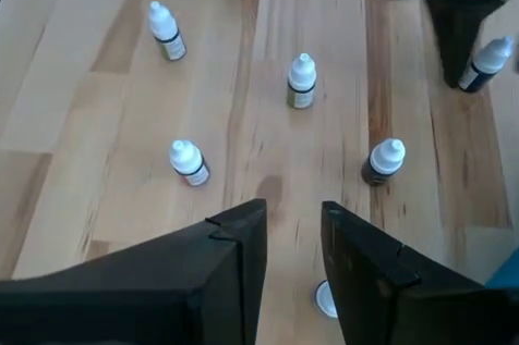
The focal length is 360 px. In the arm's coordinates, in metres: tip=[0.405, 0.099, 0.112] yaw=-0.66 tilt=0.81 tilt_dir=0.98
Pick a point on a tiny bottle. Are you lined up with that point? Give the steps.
Tiny bottle: at (384, 162)
Going straight down, the gripper lands at: (297, 267)
Offset right in the picture ≈ 0.052 m
Offset up in the picture ≈ 0.053 m
Picture right, in the arm's axes = (cos(yaw), sin(yaw)) = (cos(-0.66), sin(-0.66)) = (0.790, -0.613)
Picture up, in the arm's axes = (-sin(yaw), cos(yaw)) = (0.613, 0.790)
Move = offset right × picture right + offset up × picture up = 0.052 × (0.790, -0.613) + 0.053 × (0.613, 0.790) = (0.074, 0.010) m
Target = tip + move = (0.405, 0.099) + (0.074, 0.010) = (0.479, 0.109) m
Distance to move = √(0.074² + 0.010²) = 0.075 m
Lined up (within 0.02 m)? 0.075 ≥ 0.02, so no
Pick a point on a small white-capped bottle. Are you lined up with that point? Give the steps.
Small white-capped bottle: at (302, 73)
Going straight down, the gripper lands at: (297, 267)
Offset right in the picture ≈ 0.008 m
Offset up in the picture ≈ 0.111 m
Picture right, in the arm's axes = (cos(yaw), sin(yaw)) = (cos(-0.66), sin(-0.66)) = (0.790, -0.613)
Picture up, in the arm's axes = (-sin(yaw), cos(yaw)) = (0.613, 0.790)
Move = offset right × picture right + offset up × picture up = 0.008 × (0.790, -0.613) + 0.111 × (0.613, 0.790) = (0.074, 0.083) m
Target = tip + move = (0.405, 0.099) + (0.074, 0.083) = (0.479, 0.182) m
Distance to move = √(0.074² + 0.083²) = 0.111 m
Lined up (within 0.02 m)? 0.111 ≥ 0.02, so no
